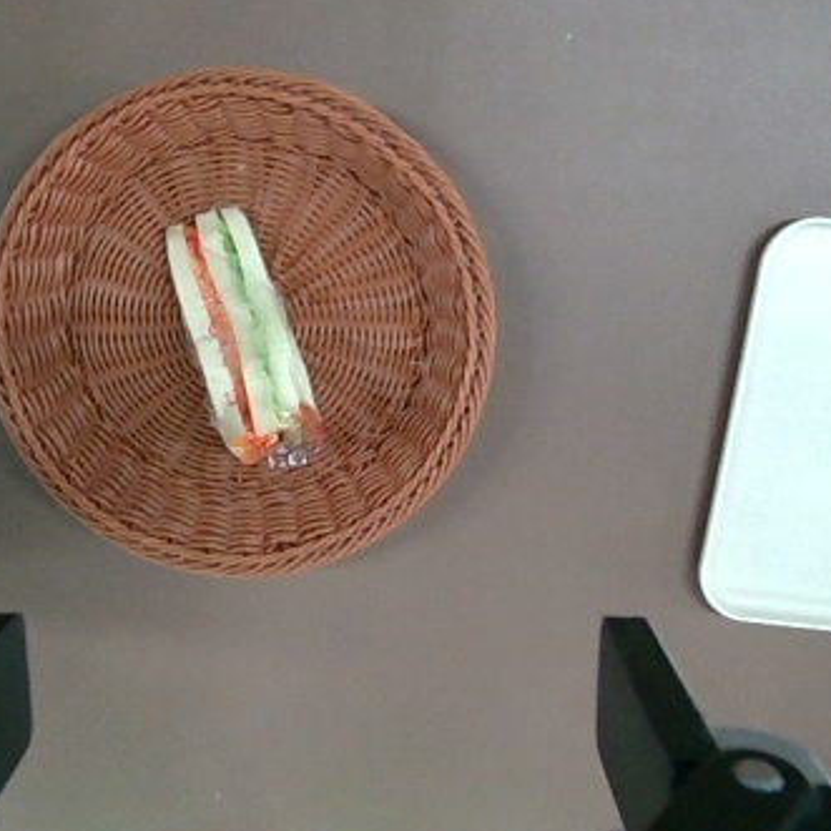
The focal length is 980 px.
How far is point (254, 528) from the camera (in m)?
0.59
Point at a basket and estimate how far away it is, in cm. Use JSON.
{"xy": [367, 232], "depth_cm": 58.5}
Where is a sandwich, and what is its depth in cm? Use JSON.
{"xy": [254, 375], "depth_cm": 51.2}
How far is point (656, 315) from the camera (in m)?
0.61
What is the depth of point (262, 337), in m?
0.52
